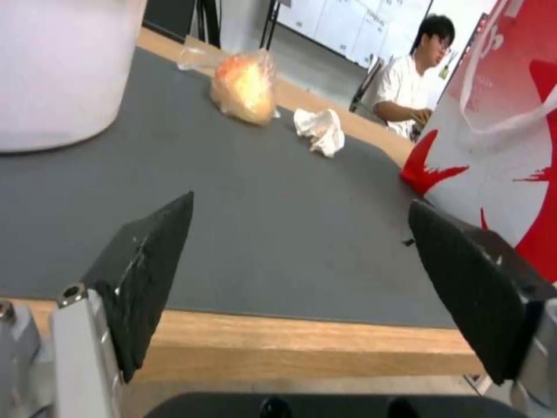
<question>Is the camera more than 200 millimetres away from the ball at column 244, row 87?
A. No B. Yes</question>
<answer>B</answer>
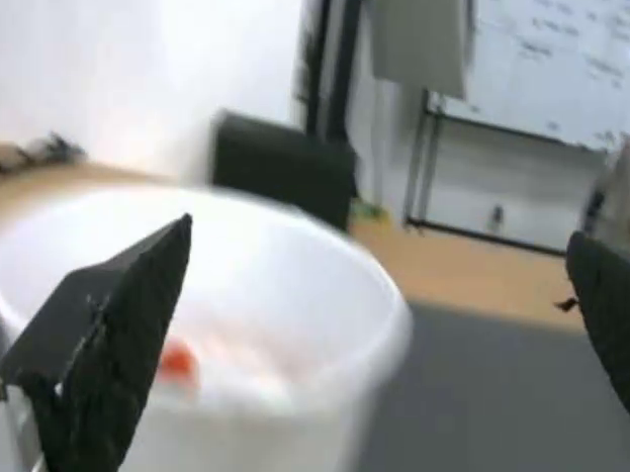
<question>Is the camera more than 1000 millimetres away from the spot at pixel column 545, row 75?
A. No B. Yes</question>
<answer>B</answer>
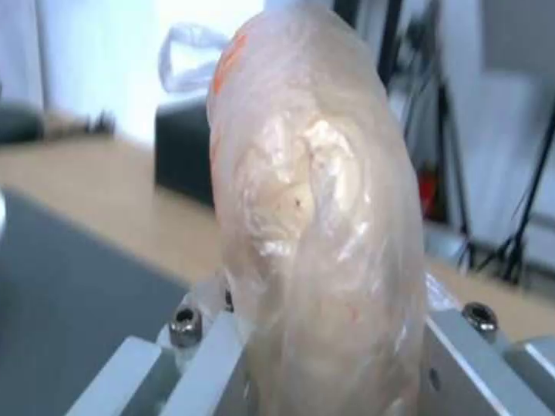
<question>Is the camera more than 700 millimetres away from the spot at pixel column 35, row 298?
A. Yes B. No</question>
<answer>B</answer>
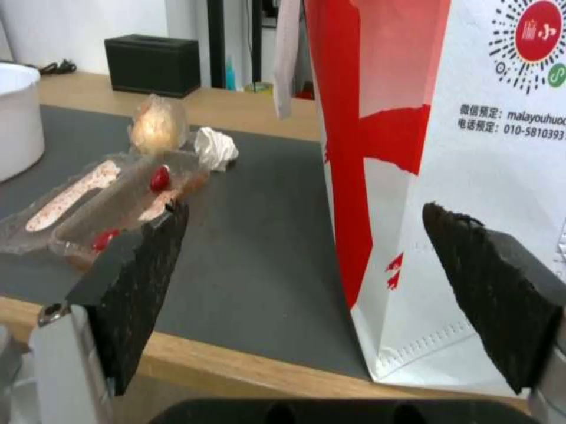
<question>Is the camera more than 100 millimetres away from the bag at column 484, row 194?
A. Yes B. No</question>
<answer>A</answer>
